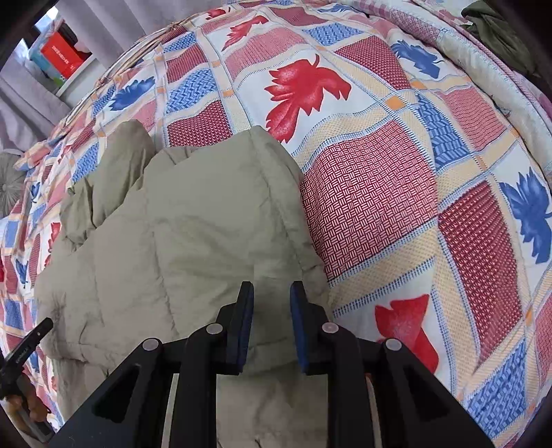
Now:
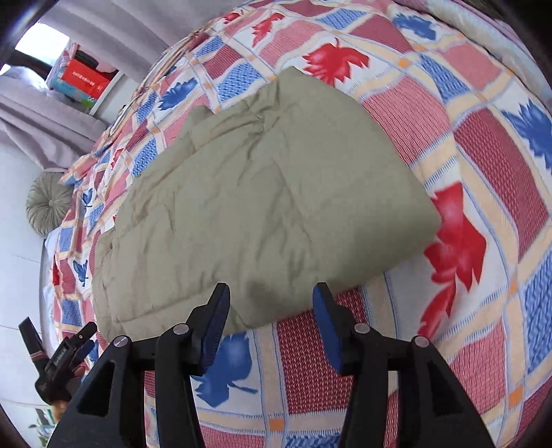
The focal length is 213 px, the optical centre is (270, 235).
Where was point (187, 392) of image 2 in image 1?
on the gripper
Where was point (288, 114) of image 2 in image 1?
[216, 162]
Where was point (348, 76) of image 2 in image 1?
[318, 107]
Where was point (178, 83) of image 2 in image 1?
[135, 81]
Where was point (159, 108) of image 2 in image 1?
[110, 107]
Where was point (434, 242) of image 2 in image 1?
hidden
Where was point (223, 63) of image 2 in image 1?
[185, 65]
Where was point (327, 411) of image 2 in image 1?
out of view
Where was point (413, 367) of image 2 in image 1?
on the gripper
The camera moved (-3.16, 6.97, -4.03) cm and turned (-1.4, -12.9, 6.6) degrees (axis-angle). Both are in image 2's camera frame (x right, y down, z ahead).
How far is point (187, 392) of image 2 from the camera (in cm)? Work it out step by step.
Match in image 1: it moves with the camera, so can't triangulate
Depth ≈ 4.7 cm
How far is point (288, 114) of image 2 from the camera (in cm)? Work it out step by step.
Match in image 1: (216, 162)
Lens distortion: too large to triangulate
Depth ≈ 19.3 cm
